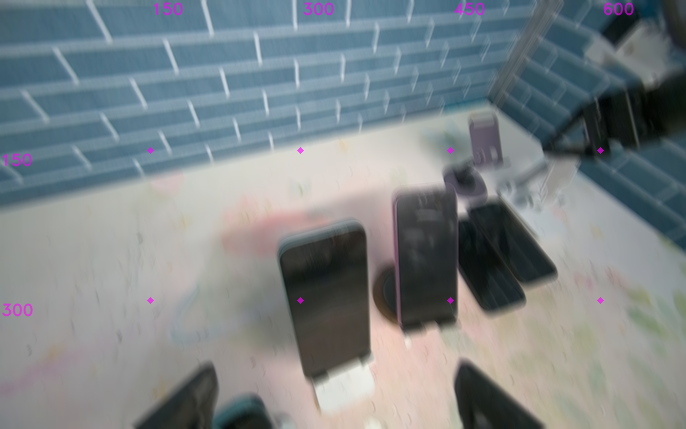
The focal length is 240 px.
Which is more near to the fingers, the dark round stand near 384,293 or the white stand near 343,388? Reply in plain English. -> It's the white stand.
